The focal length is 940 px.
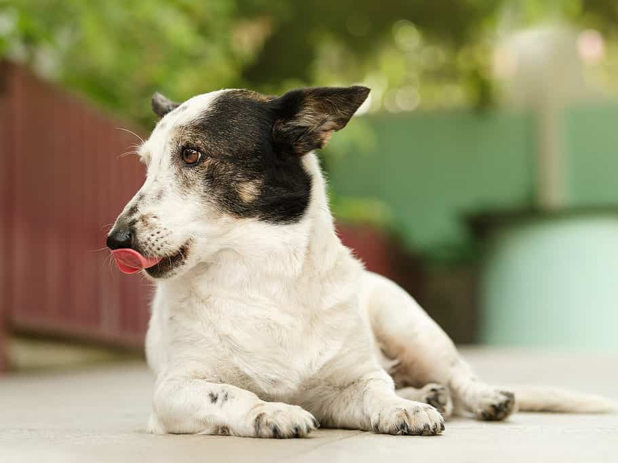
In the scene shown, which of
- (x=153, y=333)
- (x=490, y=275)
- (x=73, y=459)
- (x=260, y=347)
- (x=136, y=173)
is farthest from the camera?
(x=490, y=275)

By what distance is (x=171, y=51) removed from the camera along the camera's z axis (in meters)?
10.6

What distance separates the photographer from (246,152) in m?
3.16

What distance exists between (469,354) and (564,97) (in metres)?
6.66

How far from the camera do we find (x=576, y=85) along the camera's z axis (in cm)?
1586

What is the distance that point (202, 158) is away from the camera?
3148 millimetres

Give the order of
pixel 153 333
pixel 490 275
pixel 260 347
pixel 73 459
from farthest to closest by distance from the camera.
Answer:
1. pixel 490 275
2. pixel 153 333
3. pixel 260 347
4. pixel 73 459

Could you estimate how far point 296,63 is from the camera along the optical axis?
48.4 ft

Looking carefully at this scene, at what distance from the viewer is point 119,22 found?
9.22 m

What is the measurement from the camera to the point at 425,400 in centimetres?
356

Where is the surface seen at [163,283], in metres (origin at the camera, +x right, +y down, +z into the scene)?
(-0.50, 0.18, 3.27)

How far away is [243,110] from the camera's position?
3.23 meters

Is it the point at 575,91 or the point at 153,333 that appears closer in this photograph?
the point at 153,333

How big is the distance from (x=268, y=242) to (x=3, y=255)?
15.1 ft

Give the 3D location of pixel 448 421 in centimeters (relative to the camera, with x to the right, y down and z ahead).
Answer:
(50, 68, 338)

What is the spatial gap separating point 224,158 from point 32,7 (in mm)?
6021

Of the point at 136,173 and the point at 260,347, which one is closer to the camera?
the point at 260,347

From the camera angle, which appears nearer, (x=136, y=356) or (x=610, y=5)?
(x=136, y=356)

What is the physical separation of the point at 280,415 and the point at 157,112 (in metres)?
1.45

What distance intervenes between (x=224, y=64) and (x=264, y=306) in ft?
32.4

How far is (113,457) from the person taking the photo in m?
2.46

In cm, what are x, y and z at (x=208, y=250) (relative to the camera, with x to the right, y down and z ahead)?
(-33, 6, 309)

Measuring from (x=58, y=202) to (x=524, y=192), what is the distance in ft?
32.6
